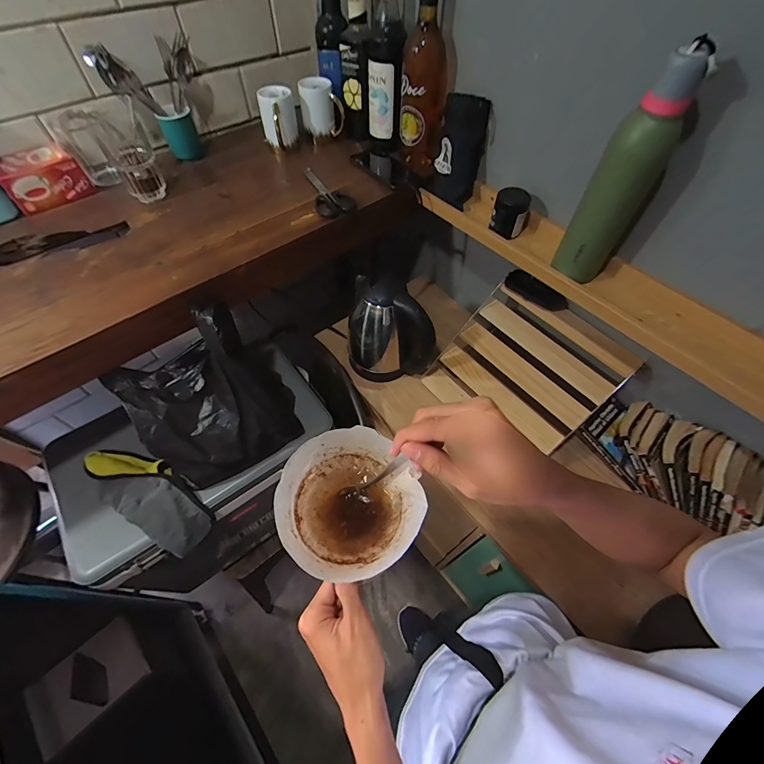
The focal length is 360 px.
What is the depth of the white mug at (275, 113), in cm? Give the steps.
Opposite edges: (272, 84), (284, 149)
Real span: about 13.5 cm
Span in the image = sqrt((284 - 272)^2 + (149 - 84)^2) = 66 px
Distance = focal length * real span / span in the image = 360 * 13.5 / 66 = 73.6 cm
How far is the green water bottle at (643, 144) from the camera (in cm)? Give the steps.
Opposite edges: (702, 34), (576, 282)
Real span: about 39.0 cm
Span in the image = sqrt((702 - 576)^2 + (282 - 34)^2) = 278 px
Distance = focal length * real span / span in the image = 360 * 39.0 / 278 = 50.5 cm
